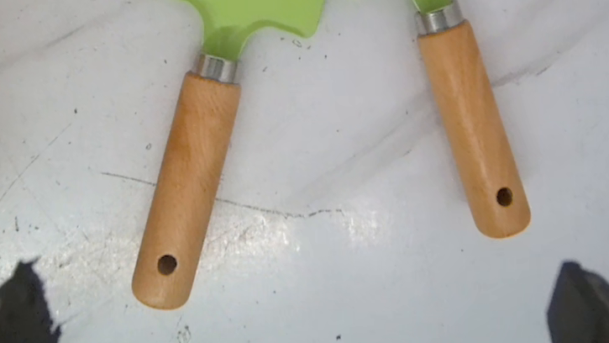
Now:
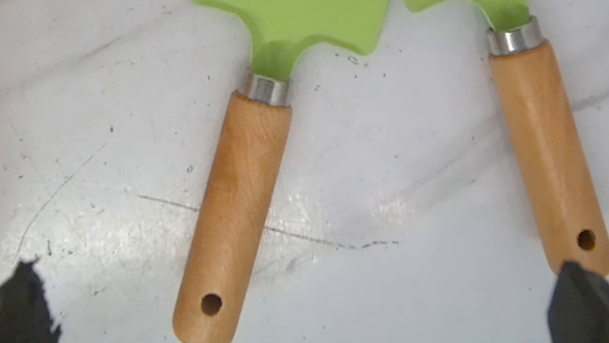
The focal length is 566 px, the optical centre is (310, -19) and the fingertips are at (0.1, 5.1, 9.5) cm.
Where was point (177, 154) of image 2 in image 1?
[137, 133]
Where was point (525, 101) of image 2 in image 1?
[447, 74]
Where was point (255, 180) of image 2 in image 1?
[207, 150]
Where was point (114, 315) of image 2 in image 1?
[79, 286]
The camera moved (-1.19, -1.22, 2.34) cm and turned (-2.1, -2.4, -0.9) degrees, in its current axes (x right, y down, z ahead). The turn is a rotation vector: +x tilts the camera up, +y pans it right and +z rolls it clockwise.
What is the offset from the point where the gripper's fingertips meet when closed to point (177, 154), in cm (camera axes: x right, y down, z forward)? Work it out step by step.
Match in image 1: (137, 133)
Lens distortion: small
With the camera's turn undone = (137, 133) rotated by (2.1, 2.4, 0.9) degrees = (162, 107)
Disparity in y = 107 - 154 = -47 px
Pixels from centre = 107 - (-19) = 126 px
Depth = (focal length * move down - pixels from centre * move ahead) / disparity = (566 * (-1.22) - 126 * 2.34) / (-47) = (-690.52 - 294.84) / (-47) = -985.36 / (-47) = 21.0 cm
Right of the camera ~ -4.9 cm
Down from the camera ~ 6.0 cm
Offset = (right, down, depth) - fingertips = (-4.9, 6.0, 21.0) - (0.1, 5.1, 9.5) = (-5.0, 0.9, 11.5) cm
Between the fingers? no
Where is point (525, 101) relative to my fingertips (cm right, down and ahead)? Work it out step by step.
Match in image 1: (447, 74)
Lens distortion: small
With the camera's turn undone = (447, 74) rotated by (2.1, 2.4, 0.9) degrees = (470, 56)
Disparity in x = 470 - 525 = -55 px
Pixels from centre = 470 - 310 = 160 px
Depth = (focal length * move right - pixels from centre * move ahead) / disparity = (566 * (-1.19) - 160 * 2.34) / (-55) = (-673.54 - 374.4) / (-55) = -1047.94 / (-55) = 19.1 cm
Right of the camera ~ 7.3 cm
Down from the camera ~ 3.8 cm
Offset = (right, down, depth) - fingertips = (7.3, 3.8, 19.1) - (0.1, 5.1, 9.5) = (7.2, -1.3, 9.6) cm
Between the fingers? no
